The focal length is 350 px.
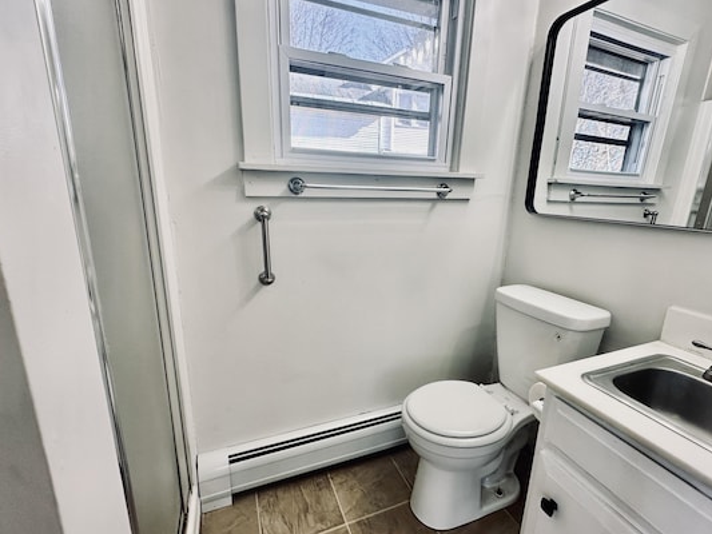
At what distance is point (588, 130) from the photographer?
1.27 meters

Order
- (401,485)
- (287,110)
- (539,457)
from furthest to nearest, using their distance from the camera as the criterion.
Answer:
(401,485), (287,110), (539,457)

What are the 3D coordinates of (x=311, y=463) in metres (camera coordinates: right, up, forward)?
(-0.18, -0.84, 1.45)

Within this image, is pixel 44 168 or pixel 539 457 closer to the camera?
pixel 44 168

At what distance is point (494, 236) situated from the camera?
1592 mm

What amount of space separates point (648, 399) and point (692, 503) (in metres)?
0.45

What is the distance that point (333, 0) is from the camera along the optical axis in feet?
4.03

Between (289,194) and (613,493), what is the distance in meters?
1.19

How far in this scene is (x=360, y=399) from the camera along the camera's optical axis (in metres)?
1.53

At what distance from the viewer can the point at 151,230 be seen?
0.97 metres

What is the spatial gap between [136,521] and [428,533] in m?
1.08

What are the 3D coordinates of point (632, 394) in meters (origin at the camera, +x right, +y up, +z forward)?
(0.78, -0.36, 0.93)

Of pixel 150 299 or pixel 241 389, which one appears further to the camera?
pixel 241 389

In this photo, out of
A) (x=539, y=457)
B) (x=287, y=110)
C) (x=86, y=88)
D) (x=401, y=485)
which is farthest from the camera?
(x=401, y=485)

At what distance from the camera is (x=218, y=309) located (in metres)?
1.25

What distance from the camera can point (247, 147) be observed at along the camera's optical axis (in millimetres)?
1152

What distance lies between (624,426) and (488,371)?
1126mm

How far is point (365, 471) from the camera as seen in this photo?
1501mm

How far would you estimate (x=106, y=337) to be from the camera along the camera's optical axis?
0.51m

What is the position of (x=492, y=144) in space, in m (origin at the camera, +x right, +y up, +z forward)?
(0.59, 0.52, 1.47)

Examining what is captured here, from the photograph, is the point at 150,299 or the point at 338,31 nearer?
the point at 150,299

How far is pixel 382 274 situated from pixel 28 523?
1.21 metres

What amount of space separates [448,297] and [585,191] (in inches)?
27.0
